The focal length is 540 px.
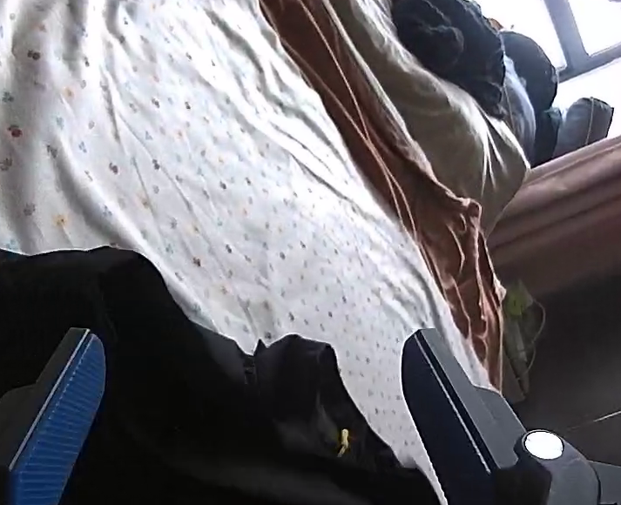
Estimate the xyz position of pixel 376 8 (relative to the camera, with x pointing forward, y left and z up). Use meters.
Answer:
(0.916, -0.132, 0.448)

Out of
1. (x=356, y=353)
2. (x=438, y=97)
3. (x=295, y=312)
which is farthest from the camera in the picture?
(x=438, y=97)

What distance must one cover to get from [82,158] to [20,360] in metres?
0.138

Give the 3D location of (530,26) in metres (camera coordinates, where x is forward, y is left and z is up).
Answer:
(2.295, -1.112, 1.063)

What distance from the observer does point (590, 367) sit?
181.2cm

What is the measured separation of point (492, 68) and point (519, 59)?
0.736 meters

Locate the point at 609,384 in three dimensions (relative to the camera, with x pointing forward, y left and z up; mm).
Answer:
(1727, -1114, -510)

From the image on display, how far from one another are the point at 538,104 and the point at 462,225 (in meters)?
1.130

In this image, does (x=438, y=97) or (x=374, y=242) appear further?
(x=438, y=97)

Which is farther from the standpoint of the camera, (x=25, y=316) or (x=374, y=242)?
(x=374, y=242)

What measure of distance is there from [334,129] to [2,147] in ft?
1.627

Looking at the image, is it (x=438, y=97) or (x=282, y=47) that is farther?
(x=438, y=97)

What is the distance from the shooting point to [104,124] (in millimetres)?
294

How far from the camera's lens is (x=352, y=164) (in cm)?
69.4

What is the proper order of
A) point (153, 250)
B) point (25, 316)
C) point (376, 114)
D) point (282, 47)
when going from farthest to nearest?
point (376, 114)
point (282, 47)
point (153, 250)
point (25, 316)

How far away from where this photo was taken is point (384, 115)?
800 millimetres

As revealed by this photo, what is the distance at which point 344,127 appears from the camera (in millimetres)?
698

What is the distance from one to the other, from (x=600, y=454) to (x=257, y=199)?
5.735ft

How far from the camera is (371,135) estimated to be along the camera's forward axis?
78.5 centimetres

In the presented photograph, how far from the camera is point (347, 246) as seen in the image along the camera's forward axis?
0.578 metres

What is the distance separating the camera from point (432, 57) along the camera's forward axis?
103.0 centimetres

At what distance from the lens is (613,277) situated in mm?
1995

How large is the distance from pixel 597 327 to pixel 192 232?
1.999 metres
